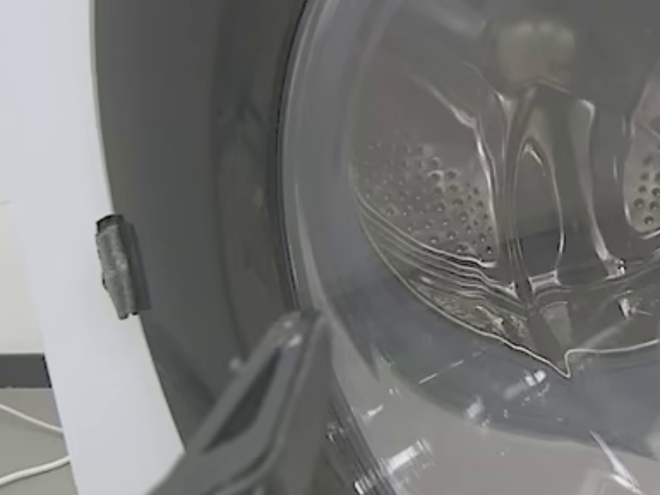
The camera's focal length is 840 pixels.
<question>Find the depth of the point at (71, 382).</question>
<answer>49.0 centimeters</answer>
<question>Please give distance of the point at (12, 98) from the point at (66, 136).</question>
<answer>2.9 centimeters</answer>
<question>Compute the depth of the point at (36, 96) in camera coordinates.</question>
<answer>42.5 centimeters</answer>
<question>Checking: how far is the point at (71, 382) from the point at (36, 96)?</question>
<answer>15.6 centimeters</answer>
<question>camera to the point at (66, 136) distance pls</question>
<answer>42.9 centimeters</answer>
